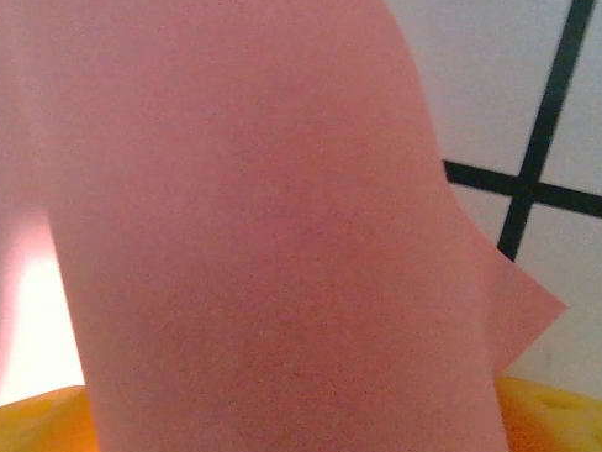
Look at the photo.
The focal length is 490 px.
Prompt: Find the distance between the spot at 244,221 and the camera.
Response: 85 mm.

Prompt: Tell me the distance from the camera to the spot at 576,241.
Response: 91 mm.

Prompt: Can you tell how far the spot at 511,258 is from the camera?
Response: 93 mm.

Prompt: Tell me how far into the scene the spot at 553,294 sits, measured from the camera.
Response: 93 mm.

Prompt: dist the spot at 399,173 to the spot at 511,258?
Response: 27 mm.

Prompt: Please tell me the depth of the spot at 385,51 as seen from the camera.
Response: 88 mm.

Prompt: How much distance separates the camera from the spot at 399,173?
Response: 87 mm.

